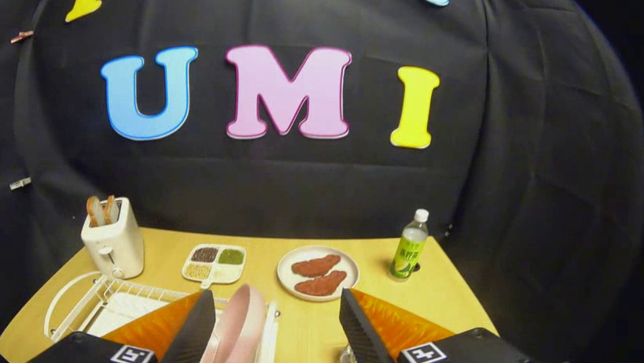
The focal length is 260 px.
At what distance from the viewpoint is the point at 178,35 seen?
0.520 m

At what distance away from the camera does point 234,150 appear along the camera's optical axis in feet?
2.261

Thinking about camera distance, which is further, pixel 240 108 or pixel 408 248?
pixel 240 108

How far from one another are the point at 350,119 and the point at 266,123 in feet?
0.766

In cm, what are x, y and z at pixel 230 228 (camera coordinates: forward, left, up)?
(78.4, 29.5, -17.6)

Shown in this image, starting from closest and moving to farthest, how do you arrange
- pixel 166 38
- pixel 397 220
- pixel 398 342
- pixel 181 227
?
pixel 398 342 < pixel 166 38 < pixel 181 227 < pixel 397 220

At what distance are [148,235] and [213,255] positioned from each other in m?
0.267

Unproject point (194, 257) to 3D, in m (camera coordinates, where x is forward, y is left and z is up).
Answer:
(0.583, 0.325, -0.229)

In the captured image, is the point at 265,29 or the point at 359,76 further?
the point at 359,76

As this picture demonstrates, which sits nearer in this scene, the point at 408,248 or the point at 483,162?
the point at 408,248

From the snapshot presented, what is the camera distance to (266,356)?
336 millimetres

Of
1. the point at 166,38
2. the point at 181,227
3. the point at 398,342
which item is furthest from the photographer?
the point at 181,227

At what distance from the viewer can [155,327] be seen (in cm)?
7.7

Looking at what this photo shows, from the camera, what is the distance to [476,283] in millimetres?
843

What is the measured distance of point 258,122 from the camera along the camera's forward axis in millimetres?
669

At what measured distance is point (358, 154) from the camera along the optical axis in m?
0.758

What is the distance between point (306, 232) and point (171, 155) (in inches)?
20.18

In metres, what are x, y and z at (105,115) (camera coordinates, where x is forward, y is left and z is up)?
(0.561, 0.651, 0.247)

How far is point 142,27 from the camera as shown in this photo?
0.478 m

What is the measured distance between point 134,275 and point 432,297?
73.9cm

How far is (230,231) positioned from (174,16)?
80.1 centimetres

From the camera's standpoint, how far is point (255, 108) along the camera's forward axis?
0.652m

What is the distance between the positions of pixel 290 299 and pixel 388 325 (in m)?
0.481
